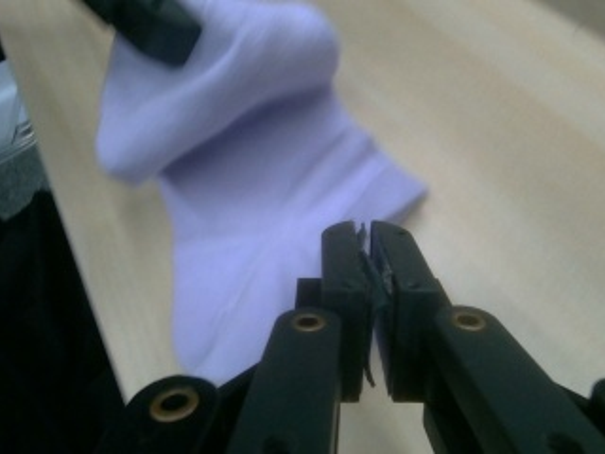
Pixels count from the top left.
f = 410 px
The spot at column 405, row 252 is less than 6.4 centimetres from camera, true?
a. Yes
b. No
b
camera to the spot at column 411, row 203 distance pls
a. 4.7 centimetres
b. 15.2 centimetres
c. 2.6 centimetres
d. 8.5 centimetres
b
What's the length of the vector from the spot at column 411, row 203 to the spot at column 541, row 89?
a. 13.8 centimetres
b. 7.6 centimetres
b
